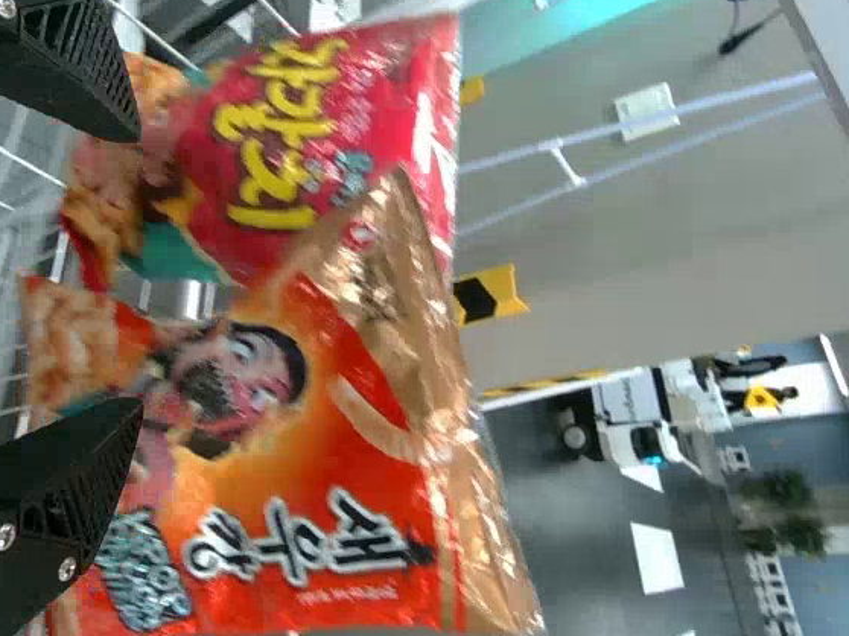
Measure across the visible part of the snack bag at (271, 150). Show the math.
True size ≈ 15.2 cm
Edges: (144, 155), (454, 145)
Apparent size = √((454 - 144)² + (155 - 145)²) = 310 px
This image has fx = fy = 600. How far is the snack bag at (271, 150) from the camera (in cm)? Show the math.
Distance from the camera = focal length × true size / apparent size = 600 × 15.2 / 310 = 29.4 cm
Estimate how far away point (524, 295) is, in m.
1.398
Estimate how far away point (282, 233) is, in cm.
26.6
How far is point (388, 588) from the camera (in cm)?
20.7
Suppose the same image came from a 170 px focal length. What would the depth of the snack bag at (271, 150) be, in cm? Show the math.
Distance from the camera = focal length × true size / apparent size = 170 × 15.2 / 310 = 8.3 cm
